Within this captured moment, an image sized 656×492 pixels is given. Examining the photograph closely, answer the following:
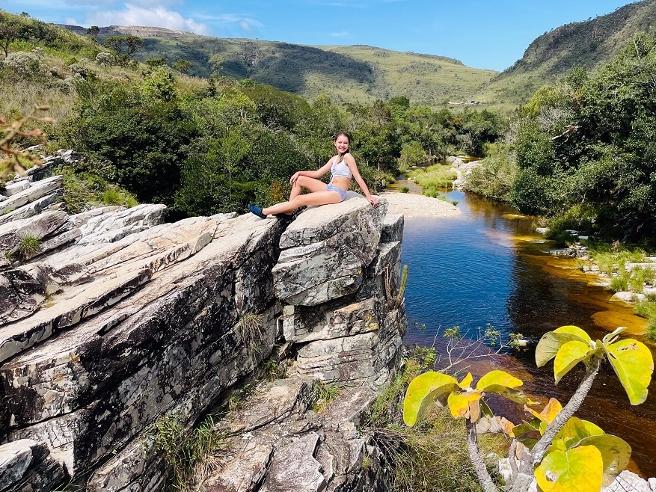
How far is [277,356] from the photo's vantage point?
8.32 metres

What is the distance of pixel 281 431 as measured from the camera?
6849mm

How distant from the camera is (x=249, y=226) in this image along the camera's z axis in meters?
8.77

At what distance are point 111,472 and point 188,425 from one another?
1230mm

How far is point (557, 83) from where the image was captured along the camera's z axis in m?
28.5

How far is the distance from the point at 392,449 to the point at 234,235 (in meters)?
4.39

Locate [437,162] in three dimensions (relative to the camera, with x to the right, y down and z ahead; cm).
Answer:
(1328, -1024, 5681)

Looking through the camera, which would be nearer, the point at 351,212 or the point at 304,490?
the point at 304,490

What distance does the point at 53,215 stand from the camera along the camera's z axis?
29.4 ft

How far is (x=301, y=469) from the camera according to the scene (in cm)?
604

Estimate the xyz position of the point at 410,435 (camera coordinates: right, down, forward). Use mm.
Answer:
(1298, 2994, 7603)

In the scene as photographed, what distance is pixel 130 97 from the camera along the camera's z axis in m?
20.1

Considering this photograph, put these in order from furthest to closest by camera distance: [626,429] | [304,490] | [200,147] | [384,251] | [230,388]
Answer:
[200,147] > [626,429] > [384,251] > [230,388] > [304,490]

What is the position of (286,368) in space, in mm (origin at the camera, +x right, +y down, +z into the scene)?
(-741, 2129, 8304)

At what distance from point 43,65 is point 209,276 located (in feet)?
105

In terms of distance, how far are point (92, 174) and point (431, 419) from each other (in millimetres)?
13730

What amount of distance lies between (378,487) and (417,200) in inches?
1175

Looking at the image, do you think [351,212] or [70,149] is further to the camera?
[70,149]

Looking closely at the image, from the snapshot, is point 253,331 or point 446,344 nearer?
point 253,331

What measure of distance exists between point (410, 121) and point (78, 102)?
4949 cm

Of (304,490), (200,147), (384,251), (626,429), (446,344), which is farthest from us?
(200,147)

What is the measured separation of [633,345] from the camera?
257cm

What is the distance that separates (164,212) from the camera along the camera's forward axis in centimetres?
1164
